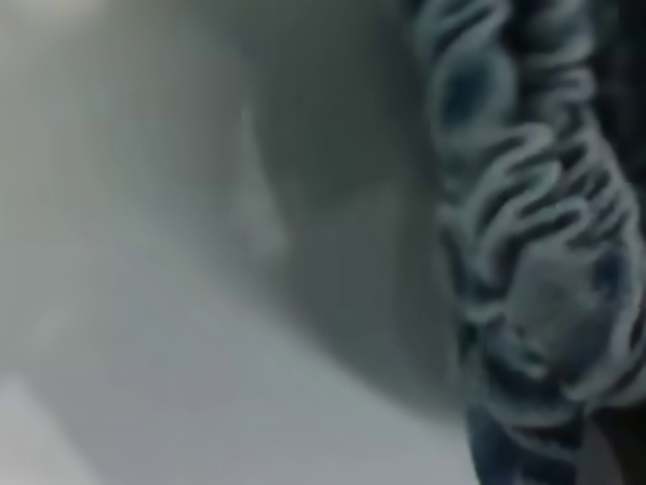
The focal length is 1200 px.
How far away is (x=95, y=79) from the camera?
0.162 metres

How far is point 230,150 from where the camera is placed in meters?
0.186

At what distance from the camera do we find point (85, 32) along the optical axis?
0.158 m

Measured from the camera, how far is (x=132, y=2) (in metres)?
0.162

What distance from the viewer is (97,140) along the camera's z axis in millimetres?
166

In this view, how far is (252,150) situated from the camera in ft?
0.624

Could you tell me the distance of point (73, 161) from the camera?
16.4 centimetres
